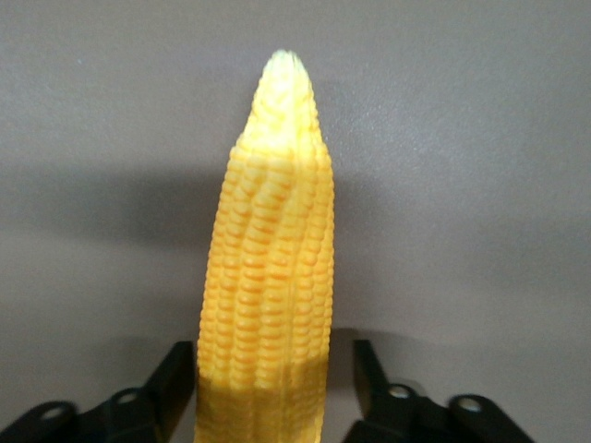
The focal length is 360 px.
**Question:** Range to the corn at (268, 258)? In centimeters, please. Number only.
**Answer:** 11.4

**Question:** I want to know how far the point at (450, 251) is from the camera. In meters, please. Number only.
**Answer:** 0.150

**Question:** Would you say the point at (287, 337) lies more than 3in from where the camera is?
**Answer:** Yes

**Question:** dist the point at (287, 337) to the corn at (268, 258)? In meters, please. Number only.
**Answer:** 0.028

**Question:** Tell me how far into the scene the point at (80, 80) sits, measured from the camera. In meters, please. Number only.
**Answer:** 0.144

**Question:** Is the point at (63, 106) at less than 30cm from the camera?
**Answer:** Yes

